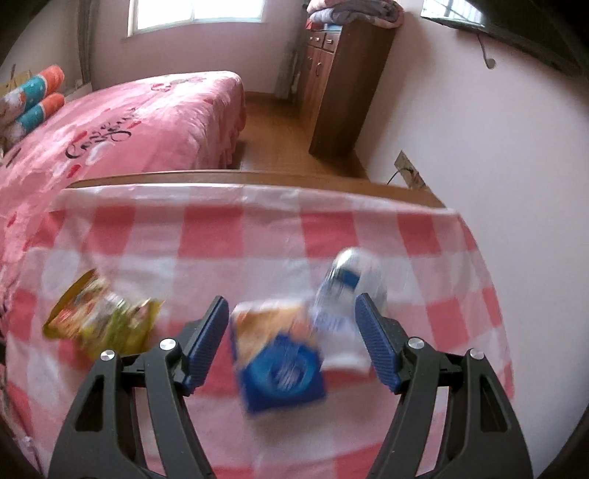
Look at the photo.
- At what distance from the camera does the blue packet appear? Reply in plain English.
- 12.3 cm or so.
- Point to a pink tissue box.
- This photo doesn't show any pink tissue box.
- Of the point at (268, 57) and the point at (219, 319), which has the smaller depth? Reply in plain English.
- The point at (219, 319) is closer to the camera.
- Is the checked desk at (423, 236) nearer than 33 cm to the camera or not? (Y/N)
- Y.
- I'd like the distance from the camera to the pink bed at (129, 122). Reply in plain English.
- 50.4 cm.
